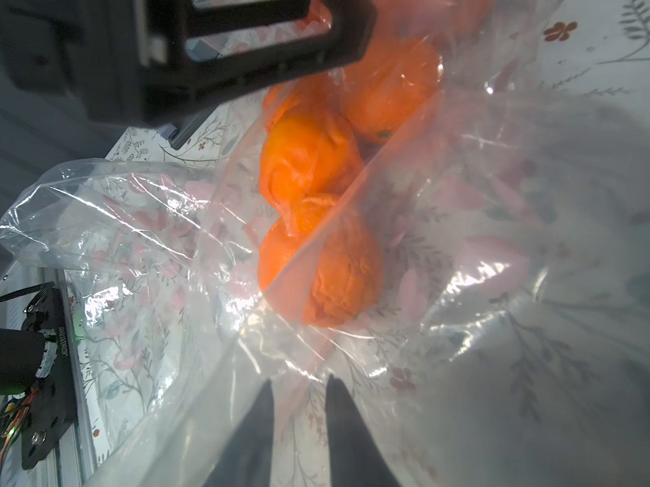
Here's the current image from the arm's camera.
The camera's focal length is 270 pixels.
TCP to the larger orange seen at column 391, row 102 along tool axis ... 14 centimetres
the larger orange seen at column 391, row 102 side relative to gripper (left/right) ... right
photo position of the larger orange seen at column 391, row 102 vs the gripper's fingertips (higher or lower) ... higher
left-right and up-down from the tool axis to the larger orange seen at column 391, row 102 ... 6 centimetres to the right, then 8 centimetres up
